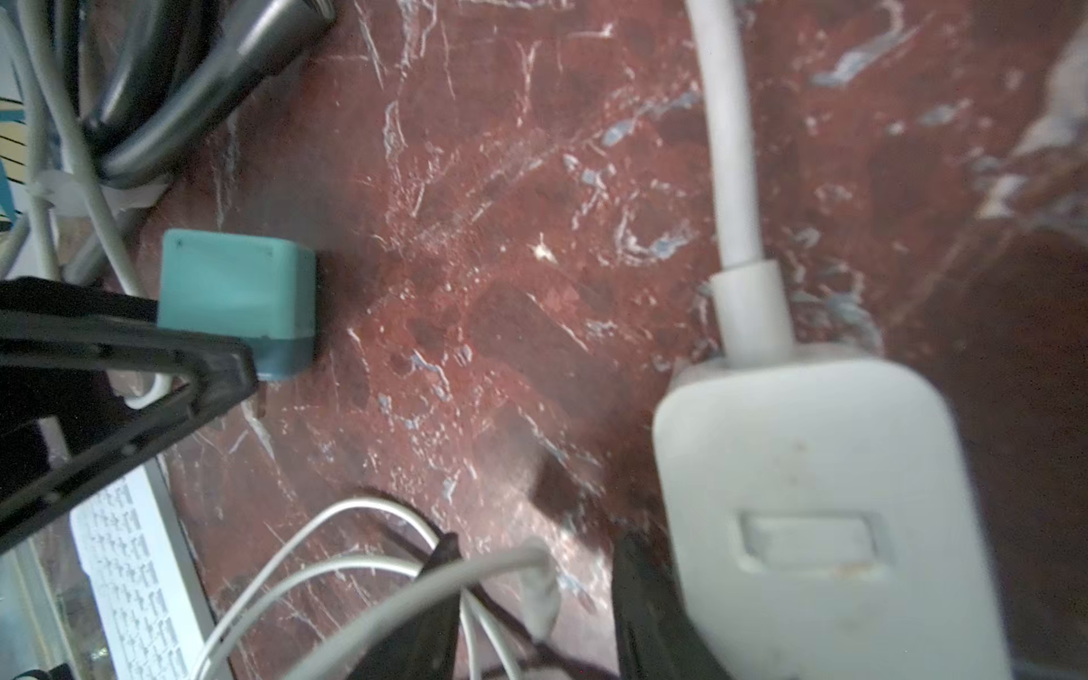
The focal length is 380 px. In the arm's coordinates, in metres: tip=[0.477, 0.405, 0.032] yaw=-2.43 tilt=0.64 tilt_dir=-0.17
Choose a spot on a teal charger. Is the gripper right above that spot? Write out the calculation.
Teal charger: pixel (239, 284)
Where the gripper would land: (556, 529)
Error right in the picture ≈ -0.104 m
Error up in the picture ≈ 0.066 m
Picture right, in the arm's axes = (cos(yaw), sin(yaw)) = (cos(-2.43), sin(-2.43)) = (-0.757, -0.653)
Picture up, in the arm's axes = (-sin(yaw), cos(yaw)) = (0.653, -0.757)
Move = error right × picture right + error up × picture up = -0.104 × (-0.757, -0.653) + 0.066 × (0.653, -0.757) = (0.122, 0.018) m
New position = tip + move = (0.477, 0.405) + (0.122, 0.018) = (0.599, 0.423) m
Length of the move = √(0.122² + 0.018²) = 0.123 m
Lined up (within 0.02 m)? 0.123 ≥ 0.02, so no
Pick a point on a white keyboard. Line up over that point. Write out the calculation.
White keyboard: pixel (126, 530)
Where the gripper would land: (556, 529)
Error right in the picture ≈ -0.297 m
Error up in the picture ≈ -0.064 m
Picture right, in the arm's axes = (cos(yaw), sin(yaw)) = (cos(-2.43), sin(-2.43)) = (-0.757, -0.653)
Picture up, in the arm's axes = (-sin(yaw), cos(yaw)) = (0.653, -0.757)
Move = error right × picture right + error up × picture up = -0.297 × (-0.757, -0.653) + (-0.064) × (0.653, -0.757) = (0.183, 0.242) m
New position = tip + move = (0.477, 0.405) + (0.183, 0.242) = (0.660, 0.647) m
Length of the move = √(0.183² + 0.242²) = 0.303 m
Lined up already (within 0.02 m)? 0.303 ≥ 0.02, so no
